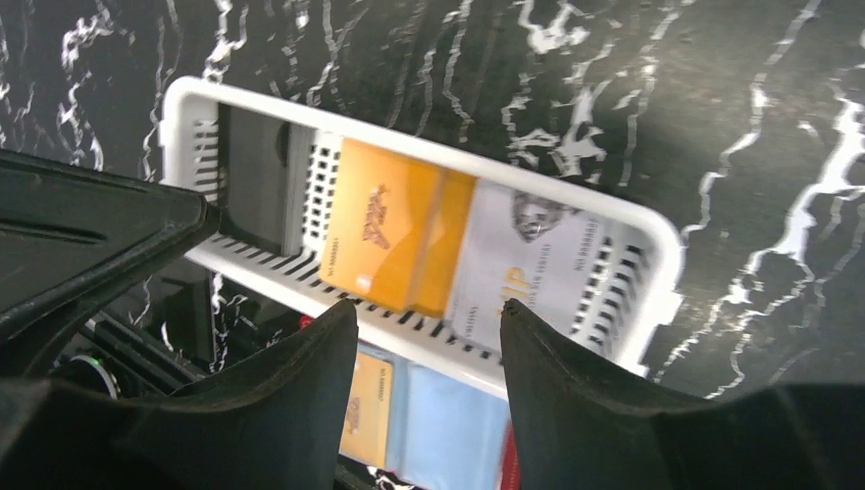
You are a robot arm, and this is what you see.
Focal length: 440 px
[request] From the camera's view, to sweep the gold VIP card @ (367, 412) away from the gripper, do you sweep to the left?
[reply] yes
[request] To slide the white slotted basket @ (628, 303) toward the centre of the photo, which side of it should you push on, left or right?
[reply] right
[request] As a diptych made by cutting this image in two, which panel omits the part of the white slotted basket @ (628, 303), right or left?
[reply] left
